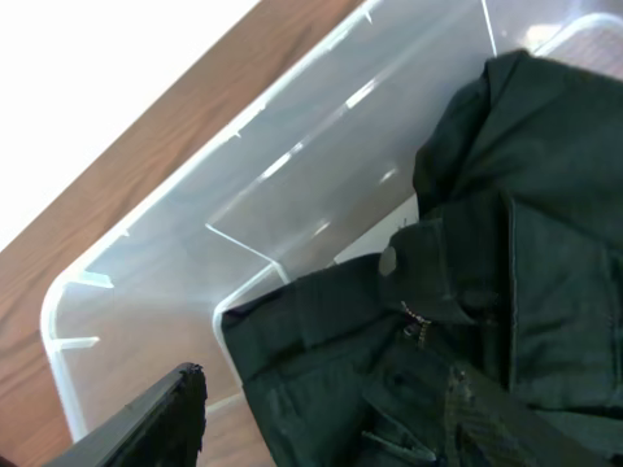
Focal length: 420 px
What's the distance from my viewpoint to the surface at [205, 228]? Measure in millimeters. Answer in JSON.
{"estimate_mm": 248}
What's the distance from my viewpoint to the surface at [614, 347]? Measure in millimeters. Answer in JSON.
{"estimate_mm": 160}
What's the distance from my viewpoint to the surface at [183, 424]? Measure in millimeters. Answer in JSON.
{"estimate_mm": 85}
